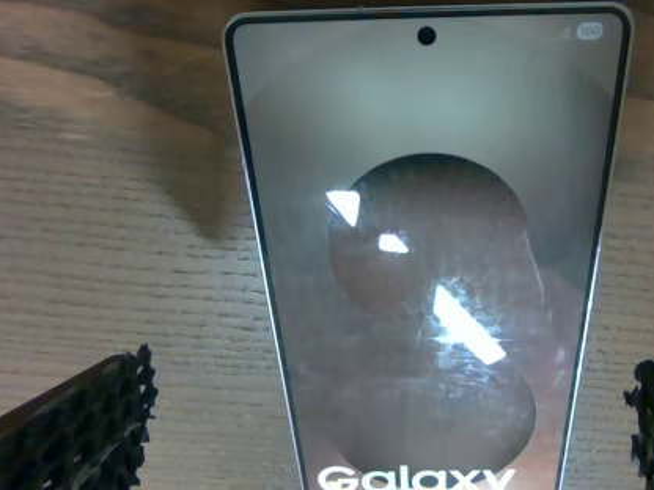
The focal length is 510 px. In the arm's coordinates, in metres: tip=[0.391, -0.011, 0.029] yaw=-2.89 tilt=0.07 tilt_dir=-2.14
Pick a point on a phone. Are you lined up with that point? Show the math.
Phone: at (426, 113)
Spot straight below the gripper: (395, 294)
Gap right in the picture ~ 0.006 m
Gap up in the picture ~ 0.045 m
Picture right, in the arm's axes = (cos(yaw), sin(yaw)) = (cos(-2.89), sin(-2.89)) = (-0.969, -0.249)
Picture up, in the arm's axes = (-sin(yaw), cos(yaw)) = (0.249, -0.969)
Move = gap right * picture right + gap up * picture up = 0.006 * (-0.969, -0.249) + 0.045 * (0.249, -0.969) = (0.005, -0.045) m
Goal = tip + move = (0.391, -0.011) + (0.005, -0.045) = (0.396, -0.056) m
Length of the move = sqrt(0.005**2 + (-0.045)**2) = 0.045 m
Lined up (within 0.02 m)? 0.045 >= 0.02, so no
